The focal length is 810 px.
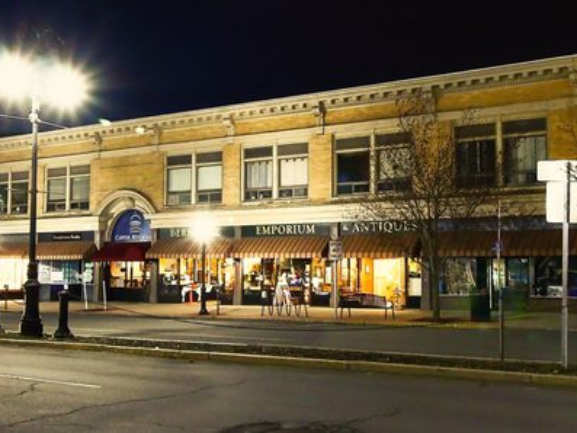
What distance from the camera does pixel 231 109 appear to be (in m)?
35.9

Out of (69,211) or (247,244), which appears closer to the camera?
(247,244)

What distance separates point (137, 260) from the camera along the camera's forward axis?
3808 cm

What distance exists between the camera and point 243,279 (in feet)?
118

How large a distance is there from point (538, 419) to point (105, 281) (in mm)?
33039

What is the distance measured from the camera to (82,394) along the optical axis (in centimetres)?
1095

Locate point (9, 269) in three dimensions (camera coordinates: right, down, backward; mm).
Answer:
(-15155, 2883, -44498)

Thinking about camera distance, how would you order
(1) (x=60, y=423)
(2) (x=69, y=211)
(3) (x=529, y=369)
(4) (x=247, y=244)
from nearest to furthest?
(1) (x=60, y=423)
(3) (x=529, y=369)
(4) (x=247, y=244)
(2) (x=69, y=211)

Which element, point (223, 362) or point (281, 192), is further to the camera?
point (281, 192)

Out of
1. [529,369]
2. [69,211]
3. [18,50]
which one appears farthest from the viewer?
[69,211]

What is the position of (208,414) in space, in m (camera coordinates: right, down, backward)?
(-0.93, 2.31, -9.45)

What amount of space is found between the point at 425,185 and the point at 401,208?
1601 millimetres

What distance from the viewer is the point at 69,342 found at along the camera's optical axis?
18.1 metres

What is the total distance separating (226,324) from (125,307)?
11.1m

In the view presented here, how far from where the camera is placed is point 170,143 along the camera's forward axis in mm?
38092

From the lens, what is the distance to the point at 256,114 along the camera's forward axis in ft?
116

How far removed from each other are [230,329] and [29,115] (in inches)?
323

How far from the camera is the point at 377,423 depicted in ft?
29.3

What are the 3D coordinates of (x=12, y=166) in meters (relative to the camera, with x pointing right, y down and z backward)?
(-14.85, -2.70, -44.05)

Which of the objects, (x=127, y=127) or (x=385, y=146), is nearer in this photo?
(x=385, y=146)

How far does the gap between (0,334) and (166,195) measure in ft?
62.0

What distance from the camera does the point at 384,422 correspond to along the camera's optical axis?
29.6 ft

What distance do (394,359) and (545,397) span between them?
3869mm
